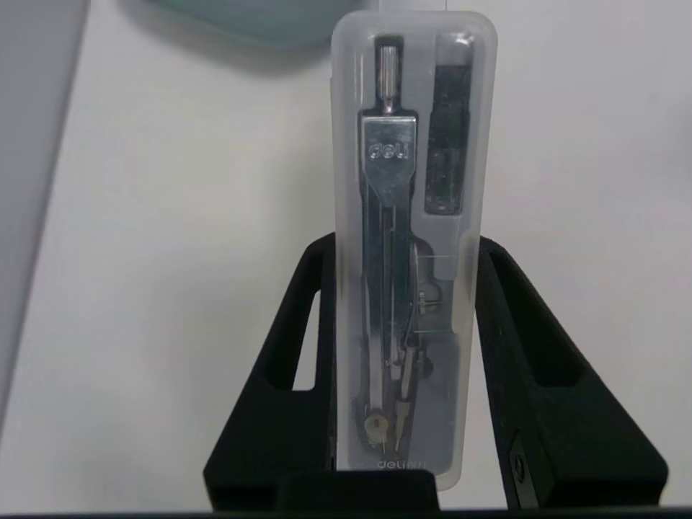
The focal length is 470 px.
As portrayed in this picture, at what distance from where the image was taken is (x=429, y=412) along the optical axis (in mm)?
147

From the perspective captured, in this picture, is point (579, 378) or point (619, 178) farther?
point (619, 178)

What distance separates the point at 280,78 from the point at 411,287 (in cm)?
13.3

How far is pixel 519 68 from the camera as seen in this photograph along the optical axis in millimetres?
187

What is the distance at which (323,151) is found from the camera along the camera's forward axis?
0.22m

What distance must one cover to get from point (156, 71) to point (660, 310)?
25.8cm

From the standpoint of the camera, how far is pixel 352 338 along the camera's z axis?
0.14 metres

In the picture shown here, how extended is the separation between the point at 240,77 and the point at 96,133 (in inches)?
3.55

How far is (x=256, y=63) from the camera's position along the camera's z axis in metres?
0.22

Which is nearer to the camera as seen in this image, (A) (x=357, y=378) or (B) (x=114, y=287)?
(A) (x=357, y=378)

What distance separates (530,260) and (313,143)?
112 mm

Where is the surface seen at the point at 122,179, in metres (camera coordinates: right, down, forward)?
(-0.119, -0.043, 0.253)

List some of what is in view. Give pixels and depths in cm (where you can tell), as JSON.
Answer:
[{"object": "dish", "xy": [267, 19]}, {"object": "case", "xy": [411, 181], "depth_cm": 12.8}]

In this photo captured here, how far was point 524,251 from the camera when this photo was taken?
199mm

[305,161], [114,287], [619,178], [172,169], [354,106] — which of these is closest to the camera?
[354,106]

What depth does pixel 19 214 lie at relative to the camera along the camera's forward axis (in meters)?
0.27

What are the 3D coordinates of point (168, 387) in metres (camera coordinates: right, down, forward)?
(-0.101, 0.073, 0.267)

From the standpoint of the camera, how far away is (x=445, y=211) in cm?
13.1
